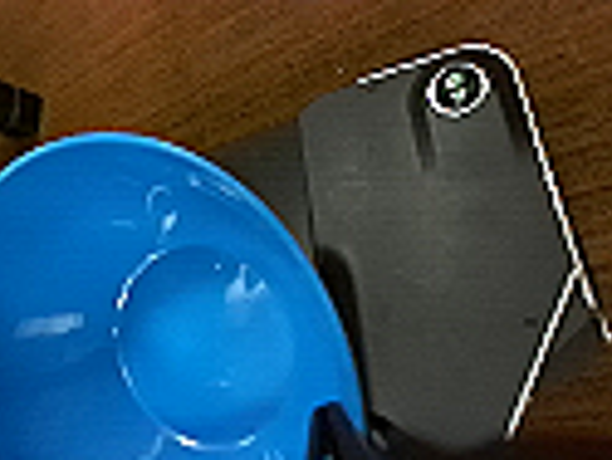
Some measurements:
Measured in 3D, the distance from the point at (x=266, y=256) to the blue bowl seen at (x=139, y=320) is 72 millimeters.
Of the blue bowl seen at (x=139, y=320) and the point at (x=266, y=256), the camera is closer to the point at (x=266, y=256).
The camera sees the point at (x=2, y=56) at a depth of 1017 millimeters.
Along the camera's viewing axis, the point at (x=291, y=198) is 551 millimeters out.
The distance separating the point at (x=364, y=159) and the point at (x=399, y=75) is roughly 100 millimeters.
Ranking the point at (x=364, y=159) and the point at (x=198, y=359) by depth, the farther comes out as the point at (x=364, y=159).
